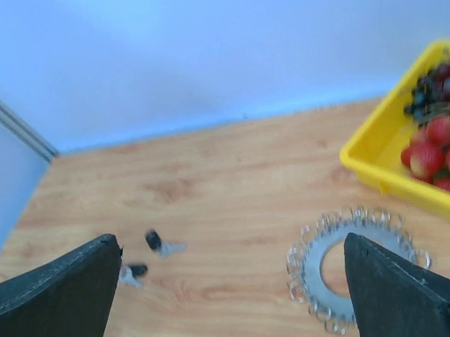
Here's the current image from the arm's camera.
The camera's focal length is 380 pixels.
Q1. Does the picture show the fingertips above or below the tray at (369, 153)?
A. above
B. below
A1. B. below

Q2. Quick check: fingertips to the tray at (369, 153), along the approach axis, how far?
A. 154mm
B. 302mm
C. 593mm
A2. B. 302mm

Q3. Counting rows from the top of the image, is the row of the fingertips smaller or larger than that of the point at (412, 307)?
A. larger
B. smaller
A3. B. smaller

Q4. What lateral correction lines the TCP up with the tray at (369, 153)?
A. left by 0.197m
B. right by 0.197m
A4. B. right by 0.197m

